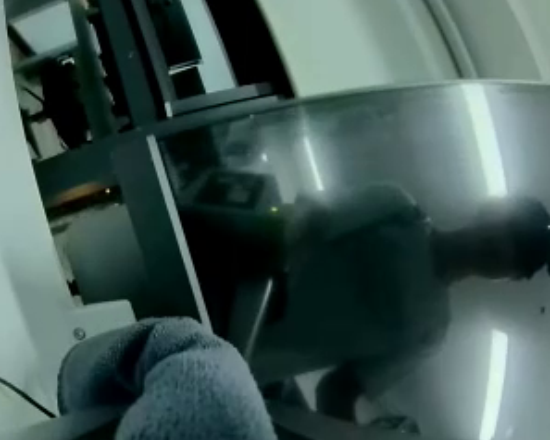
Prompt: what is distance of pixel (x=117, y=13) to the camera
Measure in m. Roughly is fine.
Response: 0.53 m

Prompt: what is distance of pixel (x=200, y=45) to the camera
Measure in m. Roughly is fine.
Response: 1.20 m

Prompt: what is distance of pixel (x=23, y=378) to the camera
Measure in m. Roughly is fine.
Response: 0.10 m

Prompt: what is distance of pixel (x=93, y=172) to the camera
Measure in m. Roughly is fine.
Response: 0.46 m

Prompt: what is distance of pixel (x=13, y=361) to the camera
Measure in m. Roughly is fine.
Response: 0.10 m

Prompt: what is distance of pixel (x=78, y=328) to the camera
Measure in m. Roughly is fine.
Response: 0.17 m

